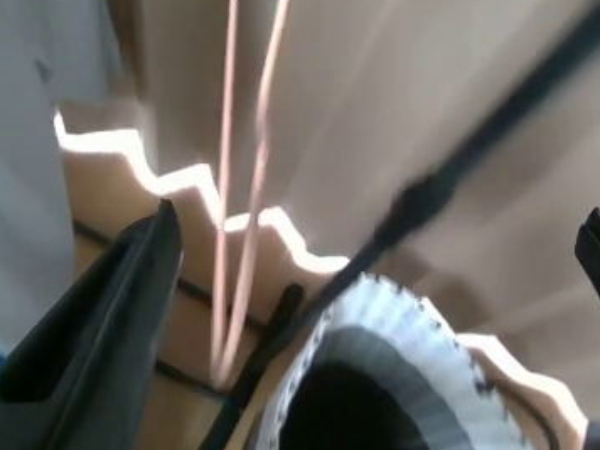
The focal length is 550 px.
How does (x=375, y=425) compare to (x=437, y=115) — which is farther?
(x=375, y=425)

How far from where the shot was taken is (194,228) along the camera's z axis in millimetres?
1155

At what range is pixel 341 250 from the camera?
1.18m

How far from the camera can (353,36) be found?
69.3cm

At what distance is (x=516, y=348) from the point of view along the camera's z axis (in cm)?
117.1

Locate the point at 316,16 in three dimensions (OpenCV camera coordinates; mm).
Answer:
(21, -255, 688)

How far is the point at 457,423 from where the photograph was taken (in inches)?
32.37

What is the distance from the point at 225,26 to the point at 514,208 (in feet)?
1.64

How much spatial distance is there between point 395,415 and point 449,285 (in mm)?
286

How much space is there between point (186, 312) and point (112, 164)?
33.8cm

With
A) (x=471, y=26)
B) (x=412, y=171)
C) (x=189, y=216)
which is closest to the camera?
(x=471, y=26)

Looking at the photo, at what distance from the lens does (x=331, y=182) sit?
1.00 metres

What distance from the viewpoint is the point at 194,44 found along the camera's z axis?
33.26 inches

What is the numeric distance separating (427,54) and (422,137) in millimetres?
149

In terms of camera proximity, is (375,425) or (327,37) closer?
(327,37)

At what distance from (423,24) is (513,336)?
75.5 centimetres

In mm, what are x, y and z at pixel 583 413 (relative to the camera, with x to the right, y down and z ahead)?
(687, 456, 1264)

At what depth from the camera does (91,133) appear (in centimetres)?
116.0

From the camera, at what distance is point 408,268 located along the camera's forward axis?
109.7cm

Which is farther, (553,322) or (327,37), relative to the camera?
(553,322)

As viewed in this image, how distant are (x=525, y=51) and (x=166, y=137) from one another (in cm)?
72.8

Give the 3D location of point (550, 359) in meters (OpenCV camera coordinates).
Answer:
(0.540, 0.290, 1.140)

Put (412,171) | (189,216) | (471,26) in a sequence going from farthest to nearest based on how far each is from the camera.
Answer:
(189,216), (412,171), (471,26)
